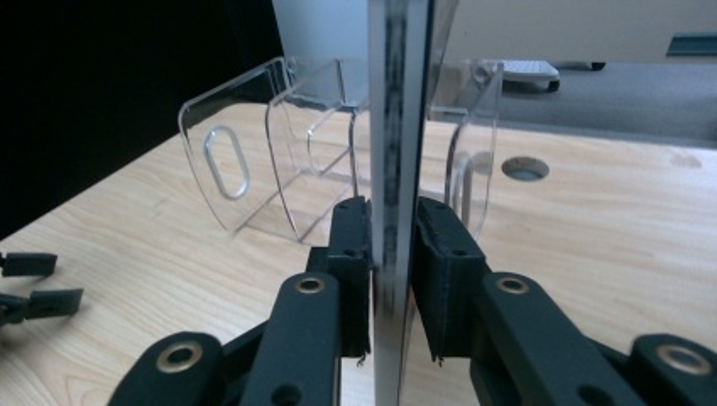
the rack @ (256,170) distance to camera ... 411 mm
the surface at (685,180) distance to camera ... 357 mm
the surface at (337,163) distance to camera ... 479 mm
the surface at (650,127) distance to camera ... 1438 mm
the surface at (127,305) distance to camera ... 344 mm
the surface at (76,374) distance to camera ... 294 mm
